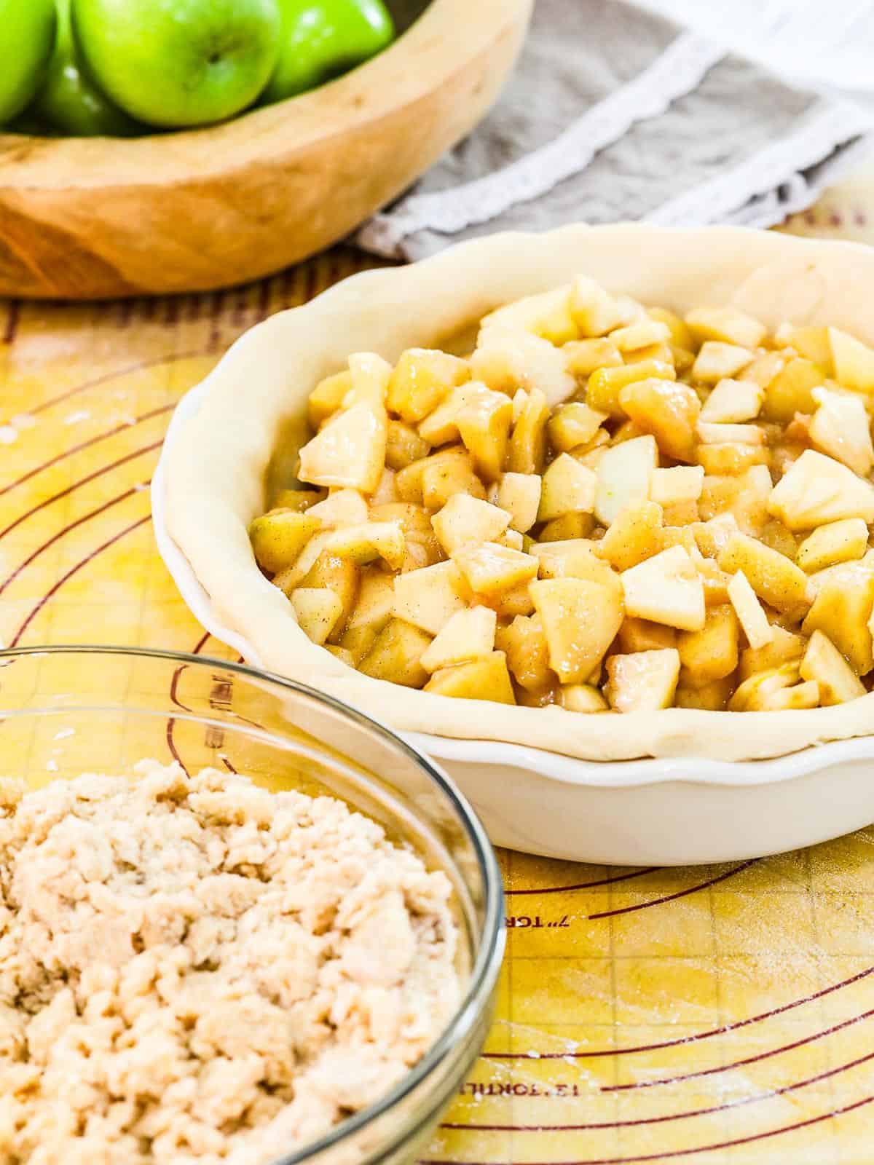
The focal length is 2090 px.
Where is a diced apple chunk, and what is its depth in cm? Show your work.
Location: (576, 625)
Opposite edges: (570, 578), (583, 683)
Size in pixels = √((583 - 570)² + (683 - 578)²) = 106 px
True size ≈ 3.0 cm
Distance = focal length · true size / size in pixels = 2090 · 3.0 / 106 = 59.2 cm
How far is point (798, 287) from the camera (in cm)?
71.5
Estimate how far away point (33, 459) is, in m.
0.747
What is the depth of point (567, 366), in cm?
67.7
